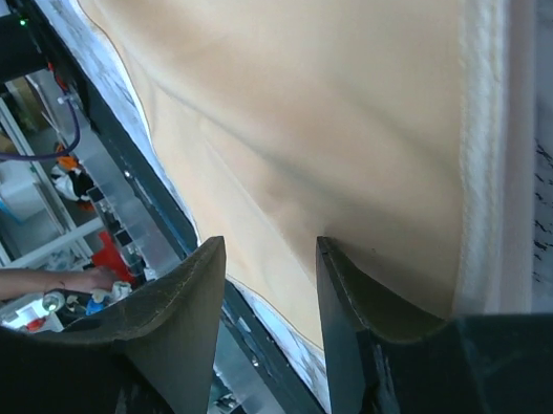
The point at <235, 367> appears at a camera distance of 57.5 centimetres.
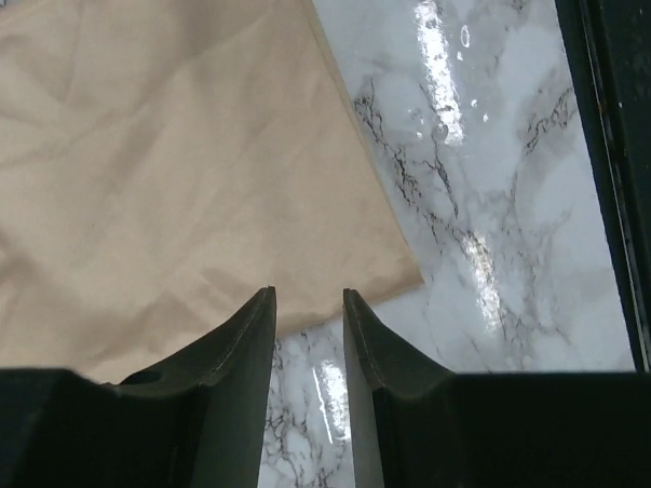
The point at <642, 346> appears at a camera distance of 22.6 centimetres.
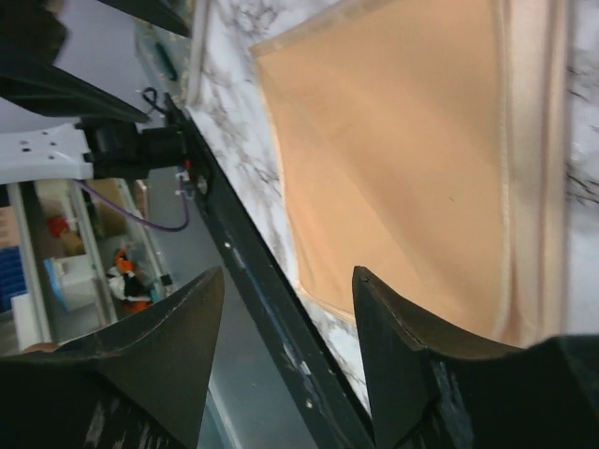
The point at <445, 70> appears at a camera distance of 20.0 centimetres.
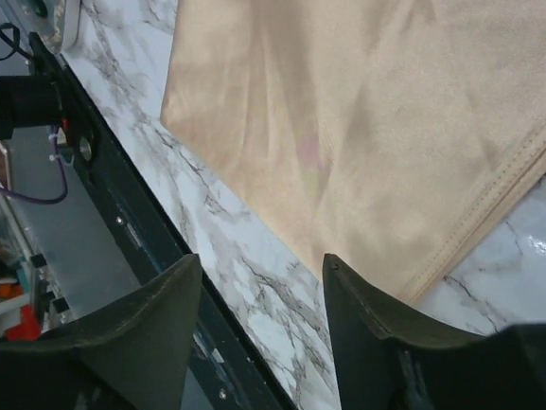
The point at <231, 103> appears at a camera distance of 27.1 centimetres.
